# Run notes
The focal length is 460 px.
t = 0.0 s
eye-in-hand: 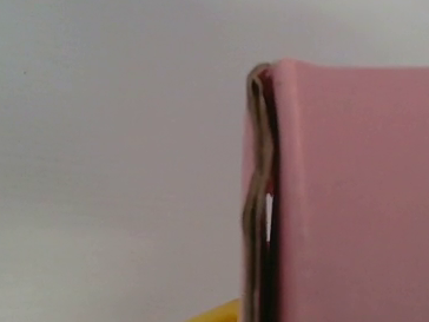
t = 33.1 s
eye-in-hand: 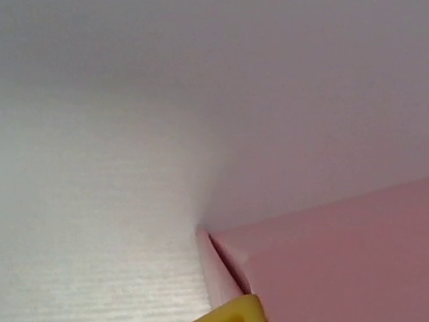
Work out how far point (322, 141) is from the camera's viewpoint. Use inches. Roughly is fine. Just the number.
8
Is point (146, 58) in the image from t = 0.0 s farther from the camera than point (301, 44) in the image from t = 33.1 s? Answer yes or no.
yes
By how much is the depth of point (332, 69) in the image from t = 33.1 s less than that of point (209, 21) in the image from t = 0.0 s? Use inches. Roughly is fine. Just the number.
4
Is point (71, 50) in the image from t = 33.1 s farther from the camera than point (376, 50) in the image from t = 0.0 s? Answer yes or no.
no
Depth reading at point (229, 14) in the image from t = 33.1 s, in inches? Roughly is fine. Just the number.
7
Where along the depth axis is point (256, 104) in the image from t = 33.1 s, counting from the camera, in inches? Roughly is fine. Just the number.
7
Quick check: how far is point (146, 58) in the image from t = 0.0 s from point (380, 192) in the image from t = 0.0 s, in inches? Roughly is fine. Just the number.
9
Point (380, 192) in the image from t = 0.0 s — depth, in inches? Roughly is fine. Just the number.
2
